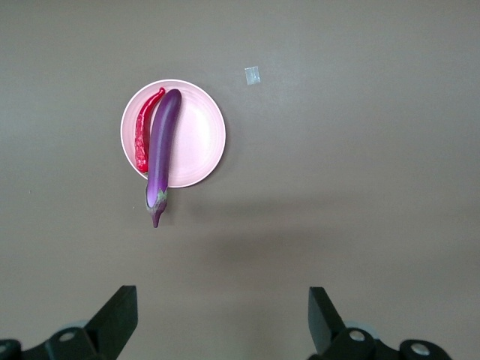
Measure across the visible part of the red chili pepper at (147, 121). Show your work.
Actual span: about 13.7 cm
Opposite edges: (137, 167), (153, 95)
Span in pixels = sqrt((153 - 137)^2 + (167 - 95)^2) = 74 px
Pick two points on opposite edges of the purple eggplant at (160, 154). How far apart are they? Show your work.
Actual span: about 22.9 cm
Opposite edges: (151, 217), (170, 91)
Span in pixels = sqrt((170 - 151)^2 + (217 - 91)^2) = 127 px
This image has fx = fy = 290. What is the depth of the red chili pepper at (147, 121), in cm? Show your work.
Distance = focal length * actual span / span in pixels = 290 * 13.7 / 74 = 53.7 cm
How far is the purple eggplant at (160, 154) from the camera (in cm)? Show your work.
Distance = focal length * actual span / span in pixels = 290 * 22.9 / 127 = 52.3 cm
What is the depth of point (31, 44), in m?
0.549
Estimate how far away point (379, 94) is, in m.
0.522
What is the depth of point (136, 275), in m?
0.611
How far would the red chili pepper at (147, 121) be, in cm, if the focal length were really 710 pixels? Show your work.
Distance = focal length * actual span / span in pixels = 710 * 13.7 / 74 = 131.4 cm
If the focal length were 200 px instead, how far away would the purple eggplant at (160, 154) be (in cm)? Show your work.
Distance = focal length * actual span / span in pixels = 200 * 22.9 / 127 = 36.1 cm
